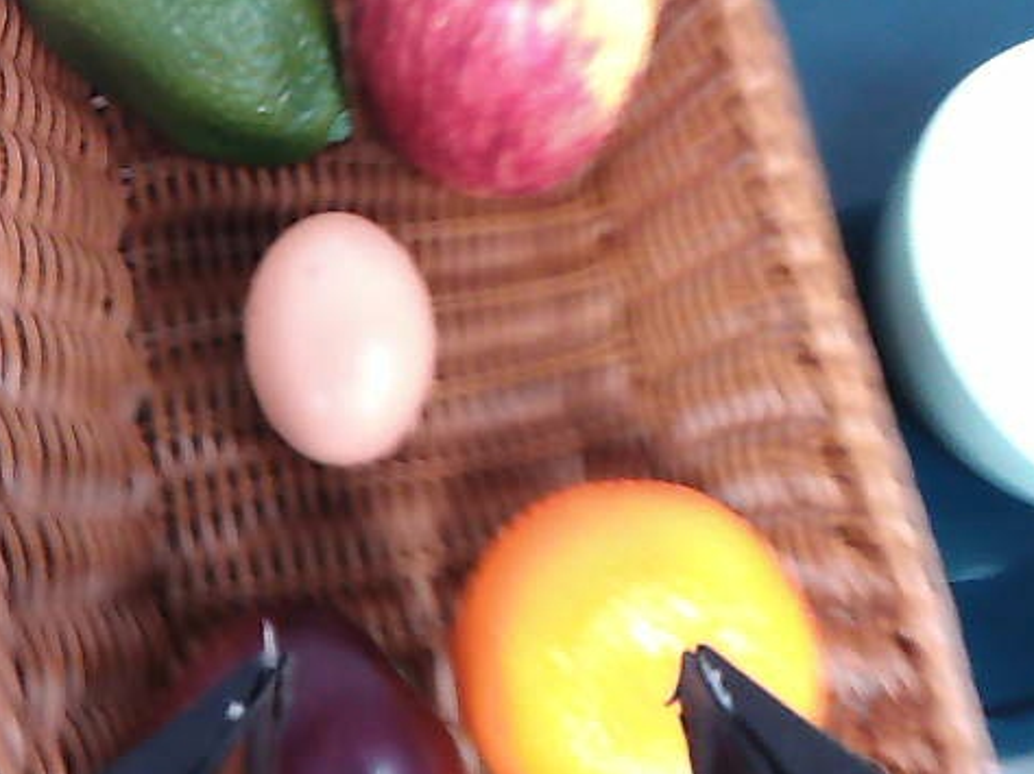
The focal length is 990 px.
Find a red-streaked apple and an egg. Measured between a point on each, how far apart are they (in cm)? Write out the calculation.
Red-streaked apple: at (502, 29), depth ≈ 21.2 cm
Egg: at (339, 312), depth ≈ 22.0 cm
Offset across the image ≈ 7.0 cm
Depth offset = 22.0 - 21.2 = 0.8 cm
Distance = √(offset across the image² + depth offset²) = √(7.0² + 0.8²) = 7.0 cm
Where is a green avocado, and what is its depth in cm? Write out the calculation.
Pixel: (188, 18)
Edge pixels: (46, 42), (334, 42)
Size in the image = 334 - 46 = 288 px
Real size ≈ 6.8 cm
Distance = focal length · real size / size in the image = 990 · 6.8 / 288 = 23.4 cm
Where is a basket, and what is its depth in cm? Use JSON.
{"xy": [653, 317], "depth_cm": 26.7}
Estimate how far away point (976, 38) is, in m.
0.335
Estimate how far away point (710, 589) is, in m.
0.199
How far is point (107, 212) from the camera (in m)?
0.249
